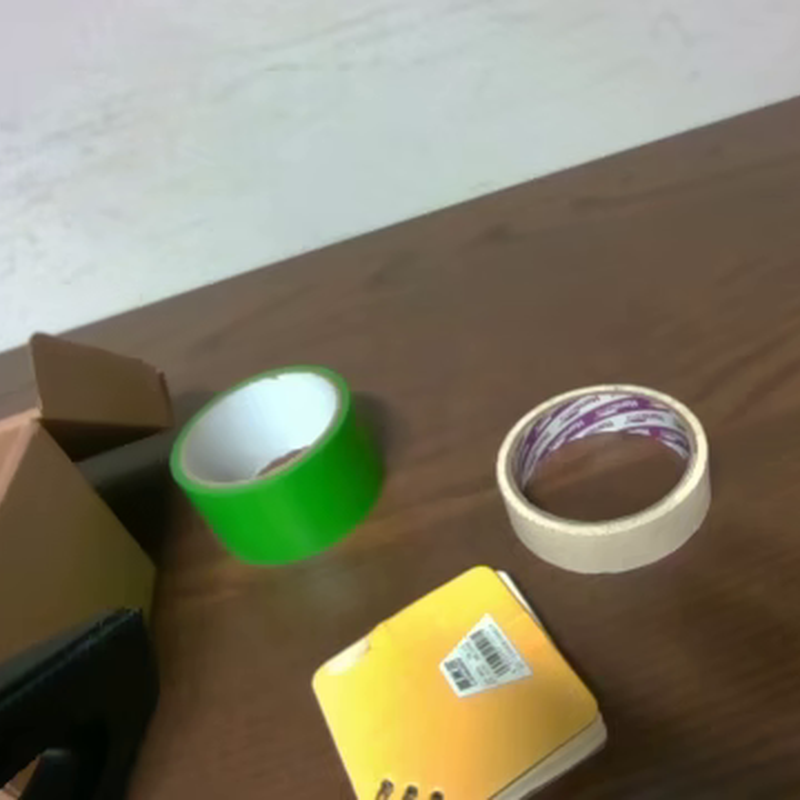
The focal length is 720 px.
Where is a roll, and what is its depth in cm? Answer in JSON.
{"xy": [614, 545], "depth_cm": 27.7}
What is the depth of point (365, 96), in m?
0.550
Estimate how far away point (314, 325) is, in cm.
50.4
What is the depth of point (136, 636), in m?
0.093
